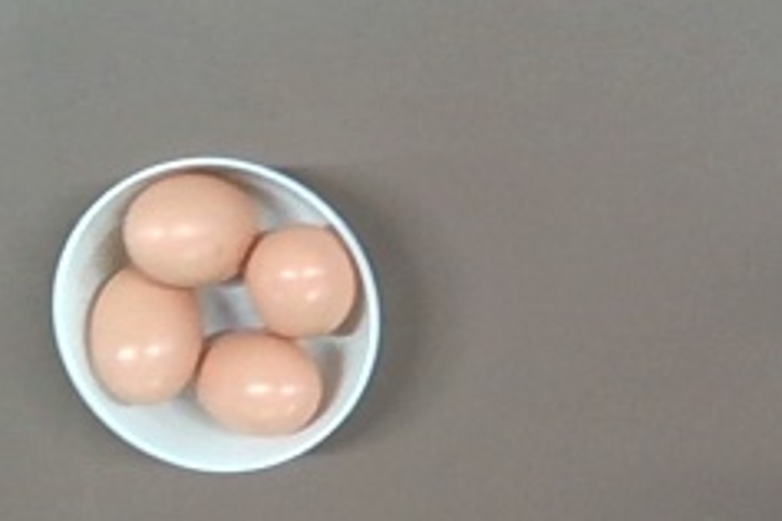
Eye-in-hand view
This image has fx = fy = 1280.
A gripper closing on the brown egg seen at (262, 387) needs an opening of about 46 mm.
